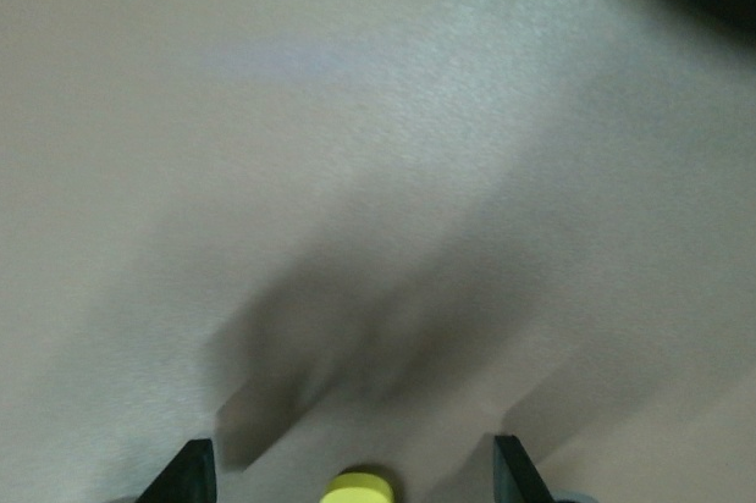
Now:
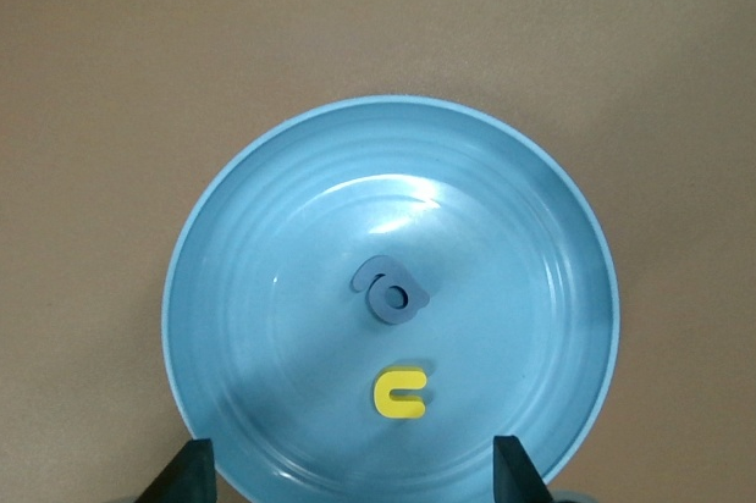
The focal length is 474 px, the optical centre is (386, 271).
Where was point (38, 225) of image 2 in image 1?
out of view
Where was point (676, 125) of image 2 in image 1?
out of view
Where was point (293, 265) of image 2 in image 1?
out of view
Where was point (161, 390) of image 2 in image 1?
out of view
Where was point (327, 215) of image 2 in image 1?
out of view
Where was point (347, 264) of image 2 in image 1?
out of view
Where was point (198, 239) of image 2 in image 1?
out of view
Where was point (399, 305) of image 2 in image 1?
out of view
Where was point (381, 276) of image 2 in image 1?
out of view
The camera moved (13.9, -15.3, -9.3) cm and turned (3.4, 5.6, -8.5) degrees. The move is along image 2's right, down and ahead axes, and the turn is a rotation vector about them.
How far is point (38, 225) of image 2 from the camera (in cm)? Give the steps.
In image 1: out of view, so can't triangulate
Depth by eye ≈ 21.5 cm
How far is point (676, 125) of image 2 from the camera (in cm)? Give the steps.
In image 1: out of view, so can't triangulate
Depth by eye ≈ 22.5 cm
